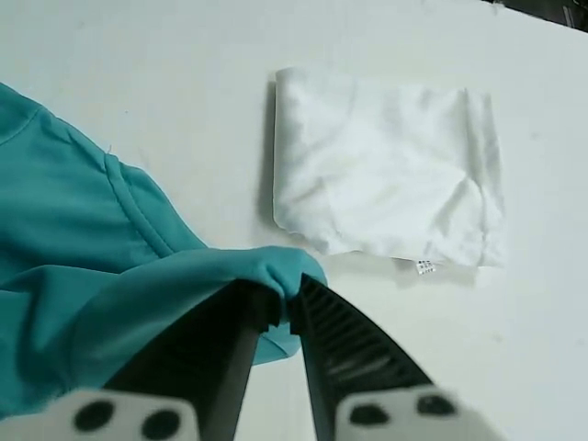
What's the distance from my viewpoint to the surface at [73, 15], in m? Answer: It's about 0.274 metres away.
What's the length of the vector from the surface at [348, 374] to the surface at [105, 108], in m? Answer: The distance is about 0.238 metres.
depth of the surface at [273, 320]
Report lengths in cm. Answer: That's 13.1 centimetres.
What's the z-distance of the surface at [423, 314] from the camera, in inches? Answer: Estimated at 10.4 inches.
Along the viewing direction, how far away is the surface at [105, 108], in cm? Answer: Approximately 25.8 centimetres.
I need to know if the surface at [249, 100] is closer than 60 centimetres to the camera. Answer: yes
